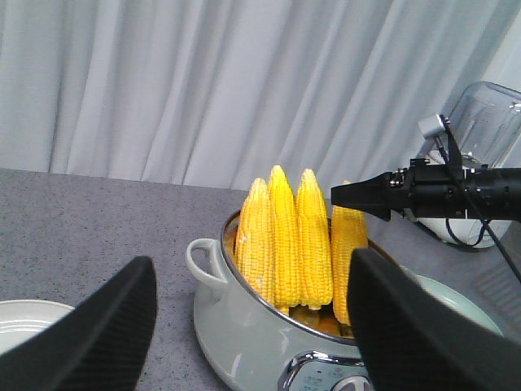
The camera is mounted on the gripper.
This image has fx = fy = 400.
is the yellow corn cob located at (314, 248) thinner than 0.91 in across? no
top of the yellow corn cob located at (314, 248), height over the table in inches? 7.2
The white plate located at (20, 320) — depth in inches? 16.5
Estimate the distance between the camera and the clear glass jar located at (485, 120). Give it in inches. 37.0
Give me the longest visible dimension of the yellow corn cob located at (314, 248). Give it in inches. 7.3
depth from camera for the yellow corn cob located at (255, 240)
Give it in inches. 18.2
